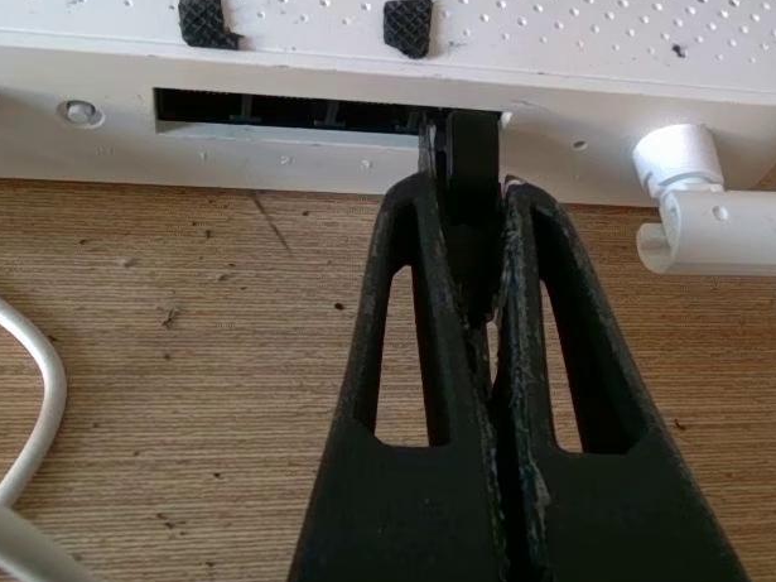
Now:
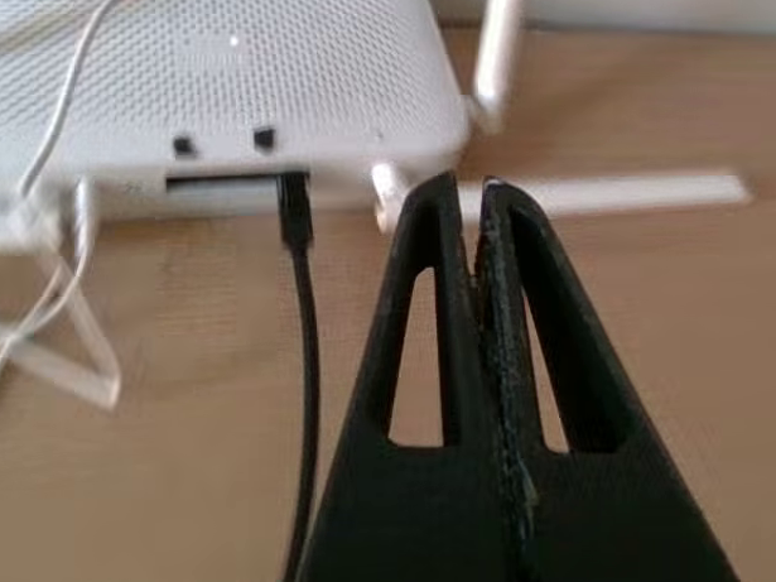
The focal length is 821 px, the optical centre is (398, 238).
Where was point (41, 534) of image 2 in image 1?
out of view
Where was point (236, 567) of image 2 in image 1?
out of view
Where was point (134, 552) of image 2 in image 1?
out of view
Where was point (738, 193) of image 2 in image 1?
out of view
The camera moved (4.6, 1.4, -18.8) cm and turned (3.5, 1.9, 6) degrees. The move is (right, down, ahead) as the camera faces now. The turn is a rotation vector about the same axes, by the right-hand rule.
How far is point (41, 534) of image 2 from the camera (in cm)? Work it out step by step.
In image 1: out of view, so can't triangulate
Depth by eye ≈ 25.3 cm
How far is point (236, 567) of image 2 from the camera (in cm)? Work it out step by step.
In image 1: out of view, so can't triangulate
Depth by eye ≈ 25.6 cm
